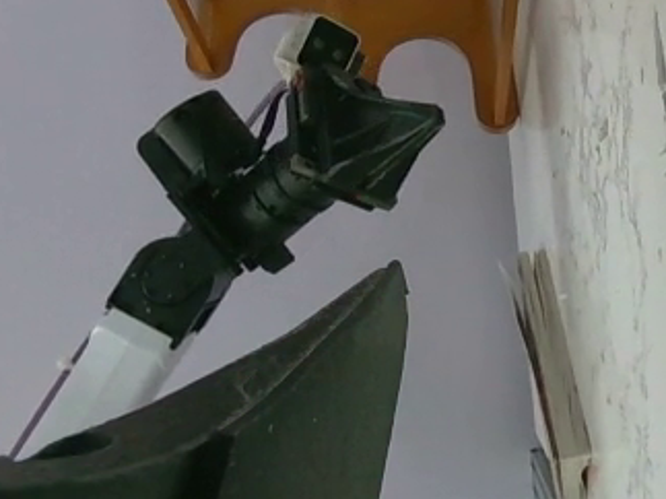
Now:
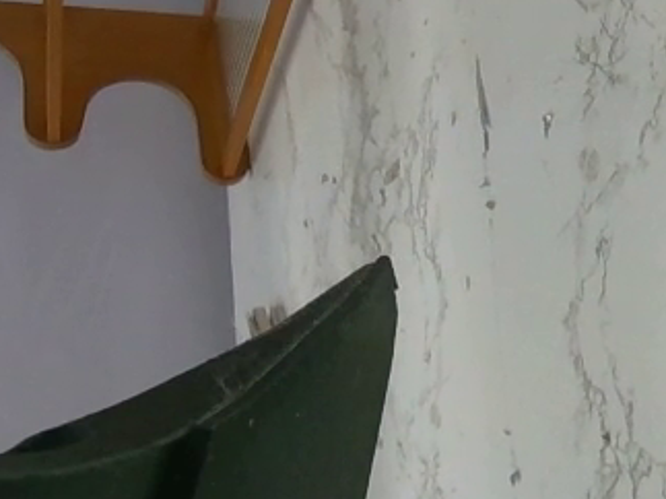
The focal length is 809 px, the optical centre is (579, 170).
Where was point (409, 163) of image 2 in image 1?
[614, 122]
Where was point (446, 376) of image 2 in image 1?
[648, 348]
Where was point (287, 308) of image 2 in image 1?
[547, 253]
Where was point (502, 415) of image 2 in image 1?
out of view
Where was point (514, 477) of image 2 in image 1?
out of view
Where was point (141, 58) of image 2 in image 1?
[423, 18]
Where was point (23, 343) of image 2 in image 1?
[352, 272]
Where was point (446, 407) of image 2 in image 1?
[650, 379]
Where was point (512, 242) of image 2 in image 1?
out of view
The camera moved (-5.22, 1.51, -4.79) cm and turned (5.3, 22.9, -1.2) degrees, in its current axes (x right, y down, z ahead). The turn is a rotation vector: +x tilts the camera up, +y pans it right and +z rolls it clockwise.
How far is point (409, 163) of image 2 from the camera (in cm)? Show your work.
Match in image 1: (614, 122)
Lens distortion: small
Without the rotation = (614, 122) rotated by (-5.3, -22.9, 1.2) degrees = (278, 194)
Disparity in x = 278 - 409 = -131 px
Pixels from centre = 278 - 579 = -301 px
Depth = (focal length · move right - pixels from centre · move ahead) / disparity = (809 · (-5.22) - (-301) · (-4.79)) / (-131) = (-4222.98 - 1441.79) / (-131) = -5664.77 / (-131) = 43.2 cm
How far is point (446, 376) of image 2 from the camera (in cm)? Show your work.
Match in image 1: (648, 348)
Lens distortion: small
Without the rotation = (648, 348) rotated by (-5.3, -22.9, 1.2) degrees = (308, 438)
Disparity in x = 308 - 446 = -138 px
Pixels from centre = 308 - 579 = -271 px
Depth = (focal length · move right - pixels from centre · move ahead) / disparity = (809 · (-5.22) - (-271) · (-4.79)) / (-138) = (-4222.98 - 1298.09) / (-138) = -5521.07 / (-138) = 40.0 cm
